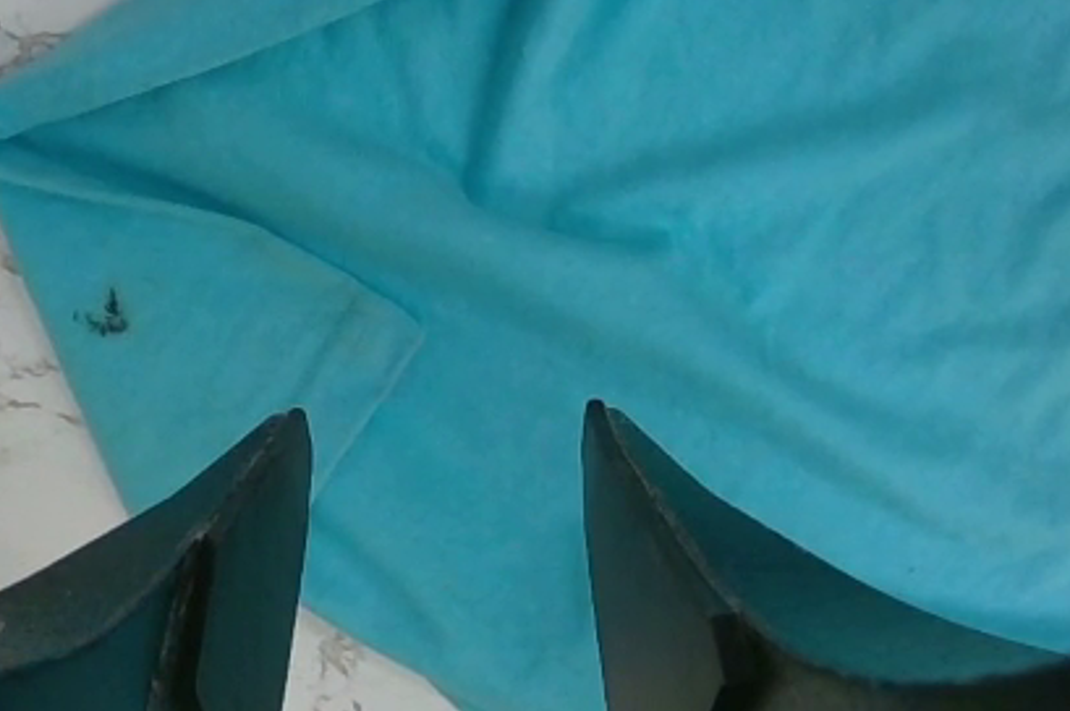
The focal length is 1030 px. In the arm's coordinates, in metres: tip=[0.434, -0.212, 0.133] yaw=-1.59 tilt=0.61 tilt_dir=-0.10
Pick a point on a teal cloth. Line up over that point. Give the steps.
Teal cloth: pixel (770, 69)
Spot straight below the gripper: (419, 260)
Offset right in the image ≈ 0.088 m
Offset up in the image ≈ 0.045 m
Image right, in the arm's axes = (cos(yaw), sin(yaw)) = (cos(-1.59), sin(-1.59)) = (-0.019, -1.000)
Image up, in the arm's axes = (-sin(yaw), cos(yaw)) = (1.000, -0.019)
Move = offset right · image right + offset up · image up = 0.088 · (-0.019, -1.000) + 0.045 · (1.000, -0.019) = (0.043, -0.089) m
New position = tip + move = (0.434, -0.212) + (0.043, -0.089) = (0.477, -0.301) m
Length of the move = √(0.043² + (-0.089)²) = 0.099 m
Lined up before moving (within 0.02 m)? 0.099 ≥ 0.02, so no
